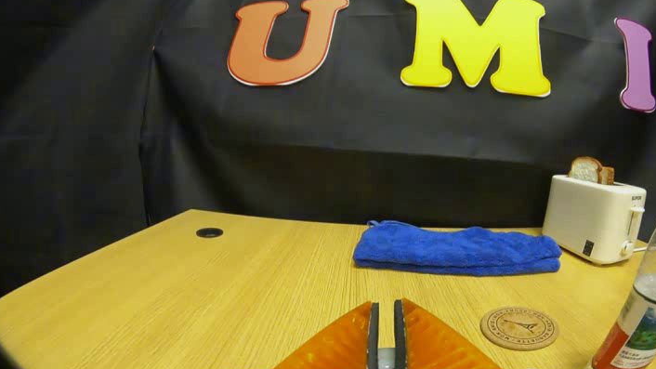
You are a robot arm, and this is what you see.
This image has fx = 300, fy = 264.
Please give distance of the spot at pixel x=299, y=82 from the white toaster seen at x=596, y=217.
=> 660 millimeters
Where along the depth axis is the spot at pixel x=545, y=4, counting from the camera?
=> 437 millimeters
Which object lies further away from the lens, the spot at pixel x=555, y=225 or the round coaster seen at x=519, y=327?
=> The spot at pixel x=555, y=225
